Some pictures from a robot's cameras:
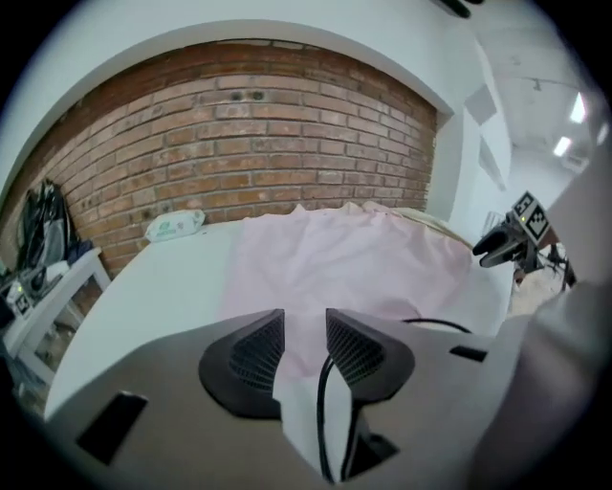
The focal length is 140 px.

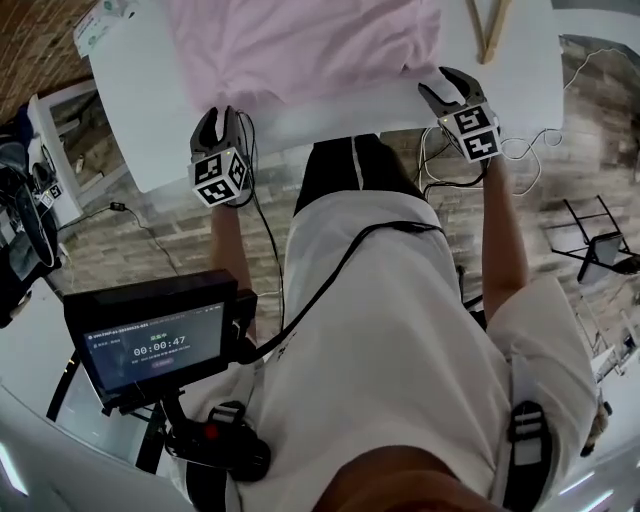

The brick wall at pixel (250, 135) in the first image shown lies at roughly 39.7 centimeters from the camera.
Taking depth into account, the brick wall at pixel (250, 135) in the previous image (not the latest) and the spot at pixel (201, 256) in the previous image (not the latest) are 40.7 centimeters apart.
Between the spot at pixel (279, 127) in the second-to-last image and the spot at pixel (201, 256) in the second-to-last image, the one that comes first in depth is the spot at pixel (201, 256) in the second-to-last image.
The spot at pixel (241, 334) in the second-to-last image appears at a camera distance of 6.9 centimeters.
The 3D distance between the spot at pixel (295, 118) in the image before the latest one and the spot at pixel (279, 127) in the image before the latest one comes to 6.7 centimeters.
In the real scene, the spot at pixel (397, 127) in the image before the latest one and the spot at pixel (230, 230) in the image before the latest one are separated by 87.5 centimeters, point to point.
